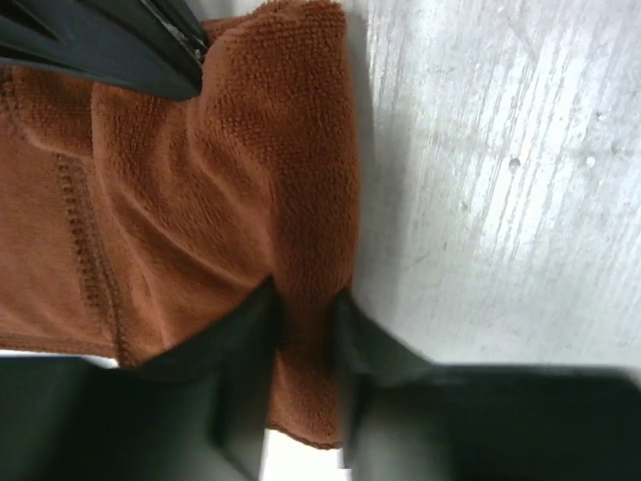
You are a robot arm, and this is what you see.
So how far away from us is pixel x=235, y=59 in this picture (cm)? About 11.0 centimeters.
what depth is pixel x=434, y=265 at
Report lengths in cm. The depth is 14.4 centimeters.
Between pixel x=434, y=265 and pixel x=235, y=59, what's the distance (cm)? ~9.5 centimeters
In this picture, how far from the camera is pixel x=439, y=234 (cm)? Around 13.9 centimeters.
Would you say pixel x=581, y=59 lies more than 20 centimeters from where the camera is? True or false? false
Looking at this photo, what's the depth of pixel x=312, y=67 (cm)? 11.1 centimeters or so.
